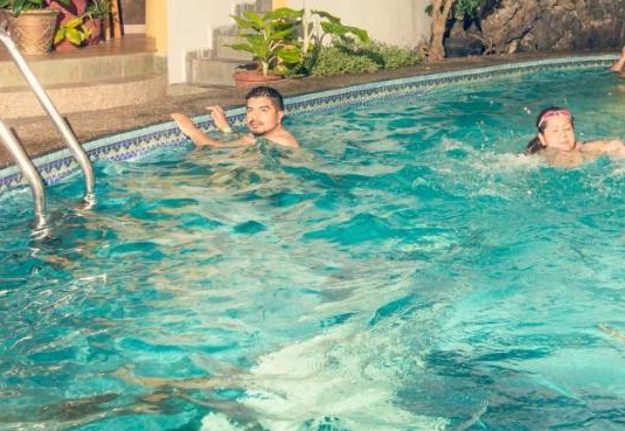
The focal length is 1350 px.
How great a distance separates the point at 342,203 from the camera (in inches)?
339

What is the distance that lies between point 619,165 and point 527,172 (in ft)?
2.06

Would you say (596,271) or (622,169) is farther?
(622,169)

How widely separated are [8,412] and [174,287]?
1.72 metres

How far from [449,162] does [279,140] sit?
4.08 ft

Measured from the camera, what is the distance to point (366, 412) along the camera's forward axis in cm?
506

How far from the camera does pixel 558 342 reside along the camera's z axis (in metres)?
5.89

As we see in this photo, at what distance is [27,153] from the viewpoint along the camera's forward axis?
8184 millimetres

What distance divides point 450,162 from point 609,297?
3451mm

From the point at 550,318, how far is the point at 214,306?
1.57 meters

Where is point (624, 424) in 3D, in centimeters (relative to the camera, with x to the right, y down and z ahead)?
(113, 76, 486)

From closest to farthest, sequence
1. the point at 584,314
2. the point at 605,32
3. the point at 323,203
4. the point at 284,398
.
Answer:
the point at 284,398
the point at 584,314
the point at 323,203
the point at 605,32

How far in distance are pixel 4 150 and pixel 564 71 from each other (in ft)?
26.1

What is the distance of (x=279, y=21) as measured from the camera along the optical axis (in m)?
12.8

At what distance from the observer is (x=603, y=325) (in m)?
6.07

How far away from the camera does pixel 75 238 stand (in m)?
7.51

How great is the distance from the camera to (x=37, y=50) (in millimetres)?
12268

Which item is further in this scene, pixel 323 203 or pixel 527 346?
pixel 323 203

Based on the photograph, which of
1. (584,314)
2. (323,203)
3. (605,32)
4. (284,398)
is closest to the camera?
(284,398)

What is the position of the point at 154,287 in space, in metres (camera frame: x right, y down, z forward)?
(-0.77, 0.35, 6.71)

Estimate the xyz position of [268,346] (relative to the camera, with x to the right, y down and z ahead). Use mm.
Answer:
(-188, 560, 5867)

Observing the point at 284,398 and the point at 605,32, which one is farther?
the point at 605,32

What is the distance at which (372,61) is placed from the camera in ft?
45.8
